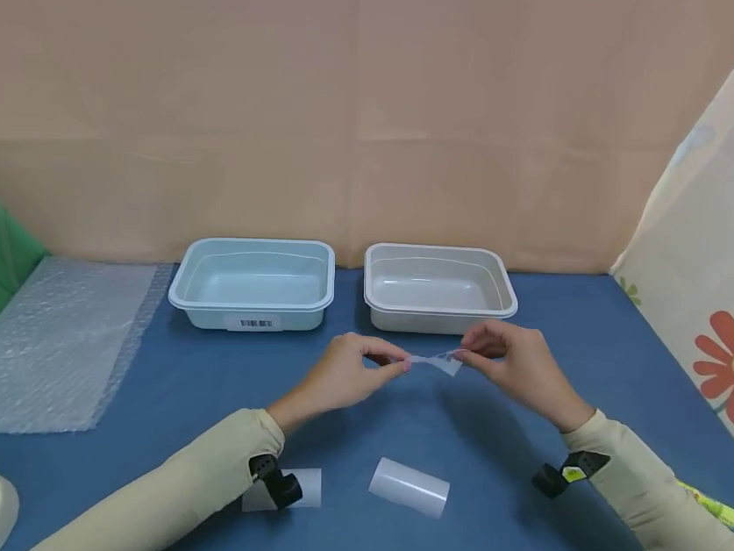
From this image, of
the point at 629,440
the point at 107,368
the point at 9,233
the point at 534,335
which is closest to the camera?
the point at 629,440

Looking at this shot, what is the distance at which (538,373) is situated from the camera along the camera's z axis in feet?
1.383

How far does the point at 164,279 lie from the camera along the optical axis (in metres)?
0.694

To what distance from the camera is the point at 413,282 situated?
0.703 metres

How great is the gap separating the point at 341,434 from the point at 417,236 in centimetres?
35.7

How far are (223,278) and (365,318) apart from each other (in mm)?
232

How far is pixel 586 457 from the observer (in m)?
0.386

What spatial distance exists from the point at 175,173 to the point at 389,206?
31.9 centimetres

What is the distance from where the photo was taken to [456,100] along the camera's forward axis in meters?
0.539

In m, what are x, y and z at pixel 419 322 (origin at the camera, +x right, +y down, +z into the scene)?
(0.077, 0.075, 0.604)

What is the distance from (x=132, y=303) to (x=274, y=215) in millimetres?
267

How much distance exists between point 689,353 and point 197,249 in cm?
76.8

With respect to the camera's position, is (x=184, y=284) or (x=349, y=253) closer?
(x=184, y=284)

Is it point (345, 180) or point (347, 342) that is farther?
point (345, 180)

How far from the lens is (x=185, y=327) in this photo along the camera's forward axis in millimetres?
618

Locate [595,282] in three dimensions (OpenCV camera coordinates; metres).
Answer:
(0.438, 0.016, 0.797)

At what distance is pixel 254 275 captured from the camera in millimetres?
641

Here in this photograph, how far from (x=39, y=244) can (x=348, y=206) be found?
0.523 meters

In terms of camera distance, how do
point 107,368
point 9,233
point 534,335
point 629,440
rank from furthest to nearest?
point 9,233 → point 107,368 → point 534,335 → point 629,440

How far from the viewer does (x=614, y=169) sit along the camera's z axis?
2.139 ft

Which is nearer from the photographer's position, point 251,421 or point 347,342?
point 251,421

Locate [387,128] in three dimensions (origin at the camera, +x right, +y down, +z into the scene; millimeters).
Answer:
(27, -219, 559)

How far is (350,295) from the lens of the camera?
720 mm
